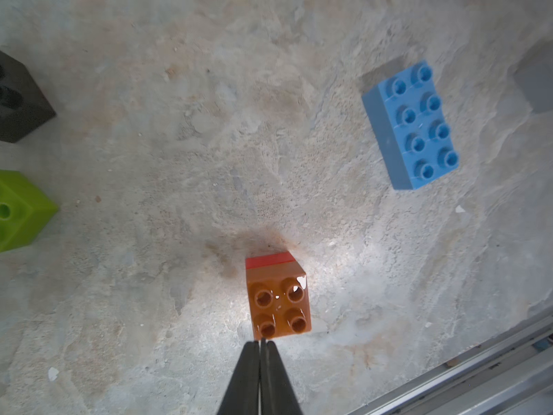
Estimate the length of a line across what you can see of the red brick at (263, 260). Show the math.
True size ≈ 3.0 cm
Opposite edges: (245, 264), (292, 256)
Apparent size = √((292 − 245)² + (264 − 256)²) = 48 px
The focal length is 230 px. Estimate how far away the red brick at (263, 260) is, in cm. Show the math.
Depth = focal length × true size ÷ apparent size = 230 × 3.0 ÷ 48 = 14.4 cm
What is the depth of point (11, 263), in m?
0.143
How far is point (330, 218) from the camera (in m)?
0.155
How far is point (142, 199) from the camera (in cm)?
14.4
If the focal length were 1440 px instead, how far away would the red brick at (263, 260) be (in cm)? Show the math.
Depth = focal length × true size ÷ apparent size = 1440 × 3.0 ÷ 48 = 90.0 cm
